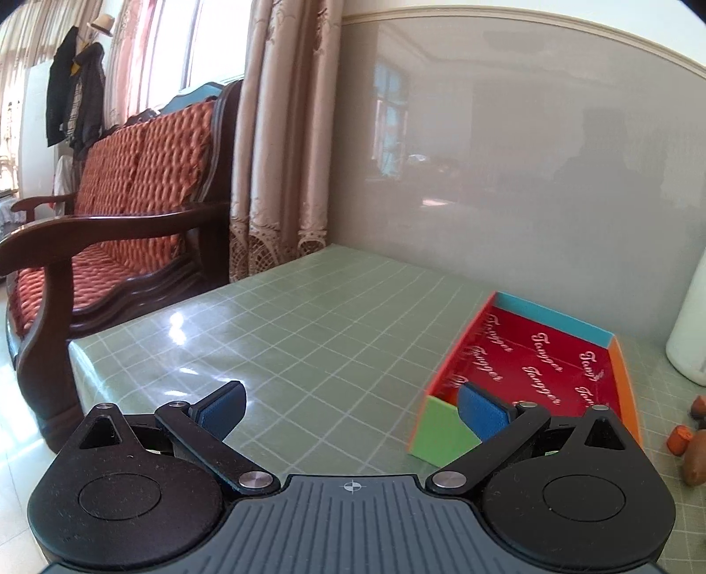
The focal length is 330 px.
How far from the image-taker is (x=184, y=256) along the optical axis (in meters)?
0.711

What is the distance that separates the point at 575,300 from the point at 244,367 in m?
0.538

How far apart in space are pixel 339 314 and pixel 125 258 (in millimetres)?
917

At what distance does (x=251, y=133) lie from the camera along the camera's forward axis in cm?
56.5

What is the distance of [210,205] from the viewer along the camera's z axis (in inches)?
25.73

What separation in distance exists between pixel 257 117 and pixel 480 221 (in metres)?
0.468

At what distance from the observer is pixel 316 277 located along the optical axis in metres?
0.495

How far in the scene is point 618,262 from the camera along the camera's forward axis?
425mm

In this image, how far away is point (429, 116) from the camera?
0.534m

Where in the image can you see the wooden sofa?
[124,212]

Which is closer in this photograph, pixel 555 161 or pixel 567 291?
pixel 555 161

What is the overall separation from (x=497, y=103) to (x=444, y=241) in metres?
0.286

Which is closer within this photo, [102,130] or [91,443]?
[91,443]

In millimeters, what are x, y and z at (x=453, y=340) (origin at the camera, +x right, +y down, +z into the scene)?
(115, 40, 364)

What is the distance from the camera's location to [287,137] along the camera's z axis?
0.584 meters

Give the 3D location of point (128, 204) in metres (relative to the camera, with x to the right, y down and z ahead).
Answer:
(-0.749, -0.339, 0.881)

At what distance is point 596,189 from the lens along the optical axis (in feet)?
1.359

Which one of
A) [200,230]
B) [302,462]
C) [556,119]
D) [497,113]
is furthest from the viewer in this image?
[200,230]
